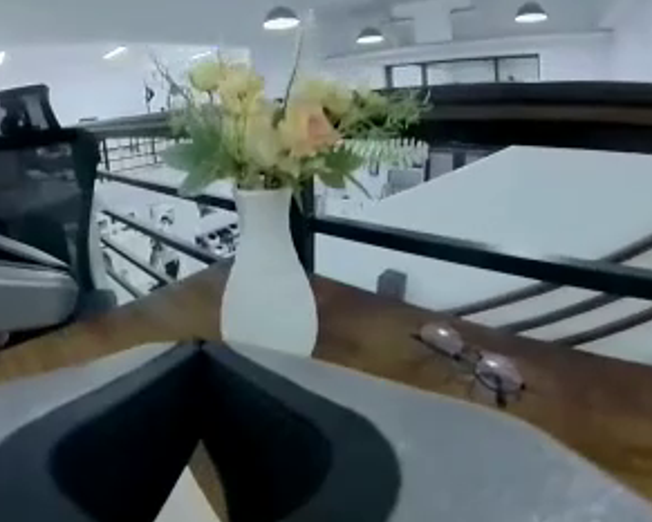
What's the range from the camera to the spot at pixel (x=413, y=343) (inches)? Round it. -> 17 inches
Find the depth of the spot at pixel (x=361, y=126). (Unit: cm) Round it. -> 25 centimetres
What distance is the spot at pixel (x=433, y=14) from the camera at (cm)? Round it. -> 460 centimetres
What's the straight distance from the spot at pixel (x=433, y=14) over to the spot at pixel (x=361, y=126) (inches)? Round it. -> 234 inches
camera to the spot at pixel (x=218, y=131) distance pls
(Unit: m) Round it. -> 0.25 metres
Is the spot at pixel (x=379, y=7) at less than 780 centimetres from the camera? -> yes
